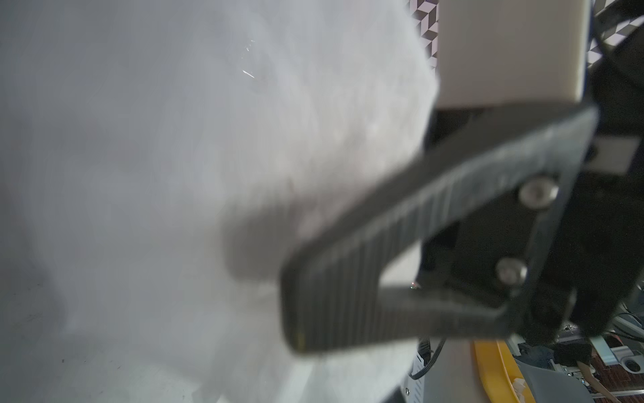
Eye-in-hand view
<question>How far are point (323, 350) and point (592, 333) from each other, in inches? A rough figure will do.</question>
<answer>about 3in</answer>
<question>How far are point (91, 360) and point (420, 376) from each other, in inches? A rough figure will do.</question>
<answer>about 18in</answer>
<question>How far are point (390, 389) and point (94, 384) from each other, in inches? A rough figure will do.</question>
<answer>about 8in</answer>
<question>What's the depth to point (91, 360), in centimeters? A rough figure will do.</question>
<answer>about 14cm</answer>
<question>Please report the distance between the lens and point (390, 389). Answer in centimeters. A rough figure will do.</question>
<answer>about 7cm</answer>
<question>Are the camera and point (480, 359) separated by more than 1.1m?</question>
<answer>nope</answer>
